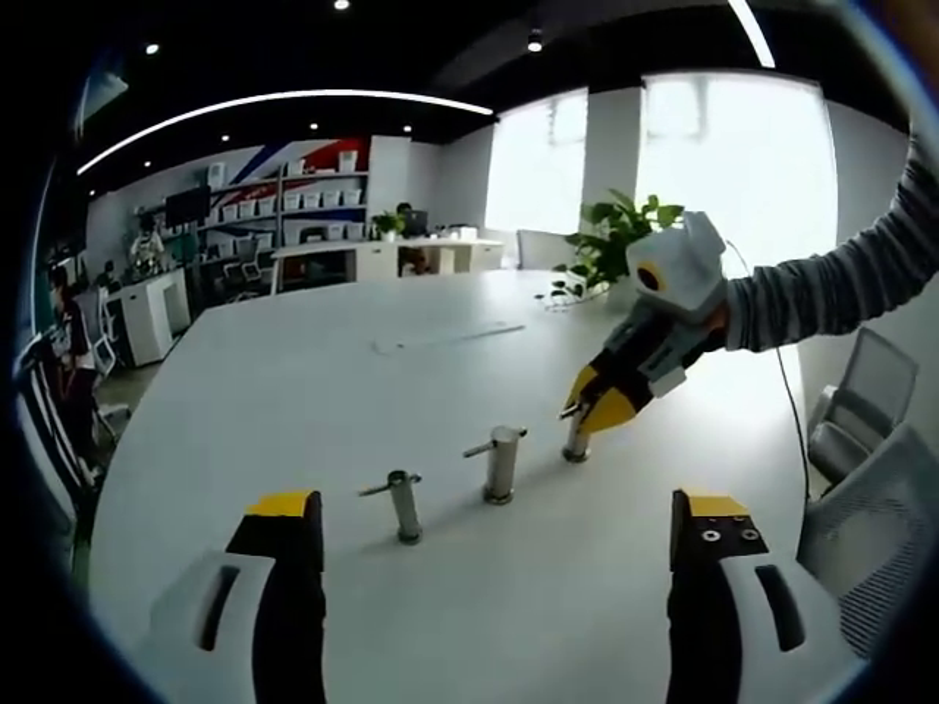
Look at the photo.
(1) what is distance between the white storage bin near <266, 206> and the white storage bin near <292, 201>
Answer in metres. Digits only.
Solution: 0.460
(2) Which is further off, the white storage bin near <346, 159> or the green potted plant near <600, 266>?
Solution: white storage bin
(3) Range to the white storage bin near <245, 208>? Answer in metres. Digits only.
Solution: 3.319
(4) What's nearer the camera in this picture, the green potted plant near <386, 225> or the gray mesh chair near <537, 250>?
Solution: gray mesh chair
